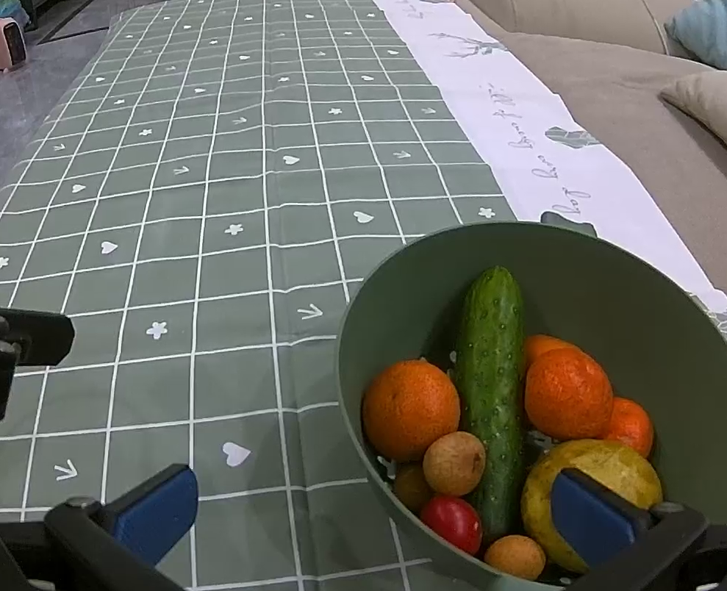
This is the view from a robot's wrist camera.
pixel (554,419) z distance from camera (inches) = 9.3
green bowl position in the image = (642,287)
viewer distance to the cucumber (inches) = 10.0
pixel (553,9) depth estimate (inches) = 35.1
